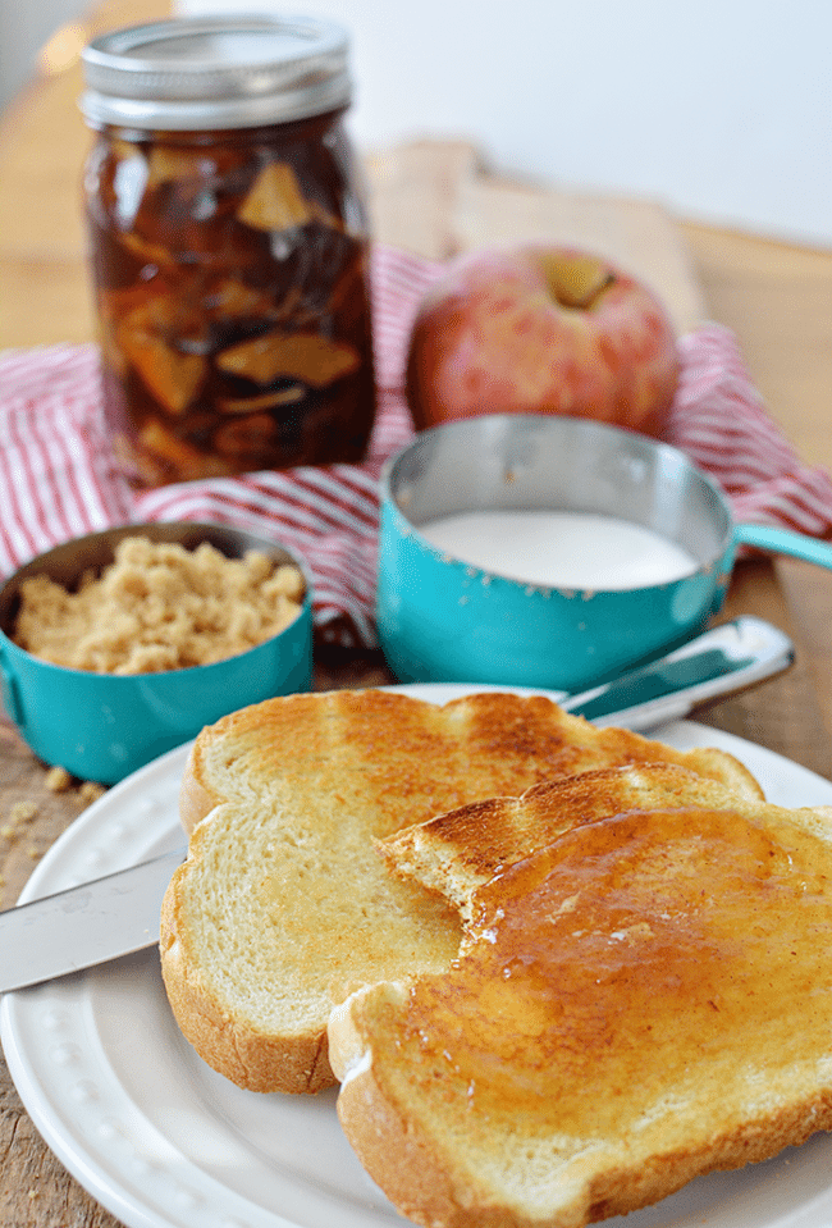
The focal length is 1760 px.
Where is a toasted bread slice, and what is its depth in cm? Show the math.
Location: (324, 864)
Edge pixels: (170, 998), (544, 701)
Span in the image = sqrt((544 - 170)**2 + (998 - 701)**2) = 478 px
Real span ~ 10.1 cm
Distance from the camera = focal length * real span / span in the image = 1760 * 10.1 / 478 = 37.2 cm
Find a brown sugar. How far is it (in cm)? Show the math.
Location: (160, 610)
Edge pixels: (17, 628), (304, 592)
Span in the image = sqrt((304 - 17)**2 + (628 - 592)**2) = 289 px
Real span ~ 7.1 cm
Distance from the camera = focal length * real span / span in the image = 1760 * 7.1 / 289 = 43.2 cm
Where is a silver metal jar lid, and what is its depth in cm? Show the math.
Location: (216, 73)
Edge pixels: (86, 81), (344, 63)
Span in the image = sqrt((344 - 86)**2 + (81 - 63)**2) = 259 px
Real span ~ 6.8 cm
Distance from the camera = focal length * real span / span in the image = 1760 * 6.8 / 259 = 46.2 cm
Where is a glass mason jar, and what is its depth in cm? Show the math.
Location: (227, 247)
Edge pixels: (211, 21), (242, 470)
Span in the image = sqrt((242 - 211)**2 + (470 - 21)**2) = 450 px
Real span ~ 12.2 cm
Distance from the camera = focal length * real span / span in the image = 1760 * 12.2 / 450 = 47.7 cm
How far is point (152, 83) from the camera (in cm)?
45.1
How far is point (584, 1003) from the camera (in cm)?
33.2
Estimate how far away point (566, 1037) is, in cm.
33.0
